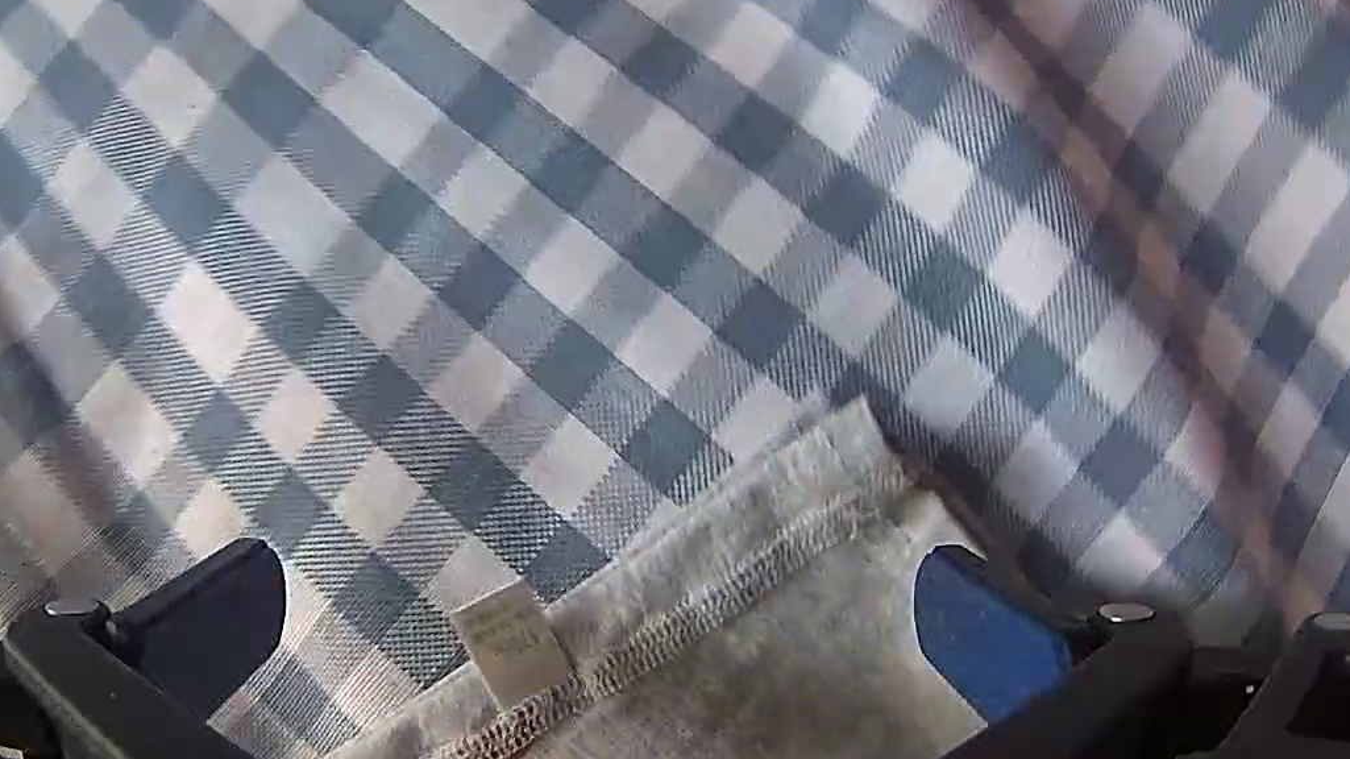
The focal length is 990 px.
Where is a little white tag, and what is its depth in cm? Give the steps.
Pixel: (518, 655)
Edge pixels: (487, 595), (536, 693)
Size in the image = √((536 - 487)² + (693 - 595)²) = 110 px
True size ≈ 2.1 cm
Depth = focal length · true size / size in the image = 990 · 2.1 / 110 = 18.9 cm
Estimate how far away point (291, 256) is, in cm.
20.6
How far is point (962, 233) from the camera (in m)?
0.183
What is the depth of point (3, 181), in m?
0.219
